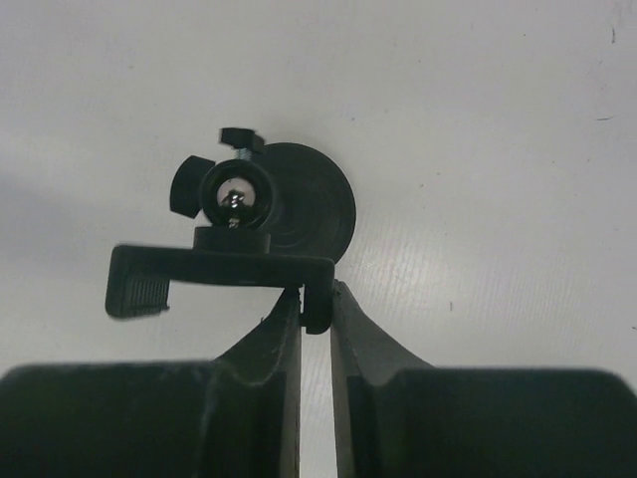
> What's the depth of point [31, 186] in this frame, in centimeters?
about 31cm
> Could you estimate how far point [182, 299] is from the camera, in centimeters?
about 32cm
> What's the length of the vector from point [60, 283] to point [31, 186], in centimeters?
about 8cm
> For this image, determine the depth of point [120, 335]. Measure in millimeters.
about 315mm
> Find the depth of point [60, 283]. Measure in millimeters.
about 314mm
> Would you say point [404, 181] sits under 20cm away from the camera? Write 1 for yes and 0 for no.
0
